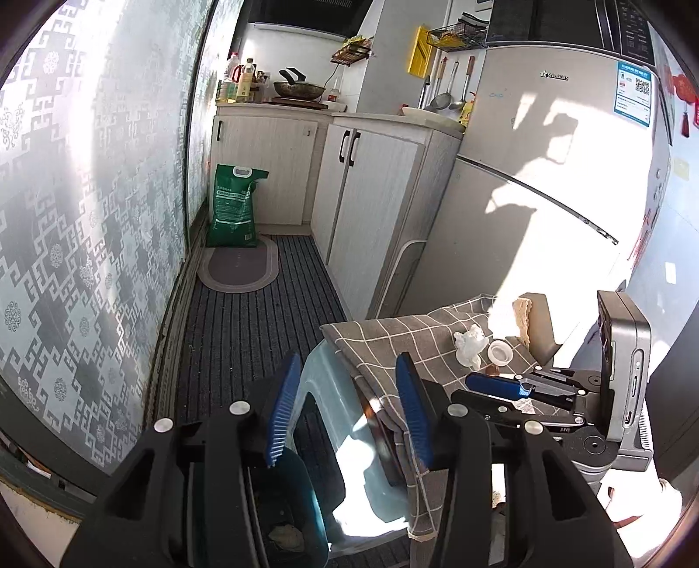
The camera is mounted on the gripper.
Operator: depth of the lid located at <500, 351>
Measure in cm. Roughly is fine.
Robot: 35 centimetres
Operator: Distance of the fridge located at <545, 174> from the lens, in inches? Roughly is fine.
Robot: 12 inches
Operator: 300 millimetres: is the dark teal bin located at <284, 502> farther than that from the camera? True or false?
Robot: true
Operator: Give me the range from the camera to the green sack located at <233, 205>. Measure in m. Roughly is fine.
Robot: 1.20 metres
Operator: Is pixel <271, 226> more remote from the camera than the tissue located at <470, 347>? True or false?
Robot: true
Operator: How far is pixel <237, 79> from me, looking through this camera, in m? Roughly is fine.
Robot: 0.93 metres
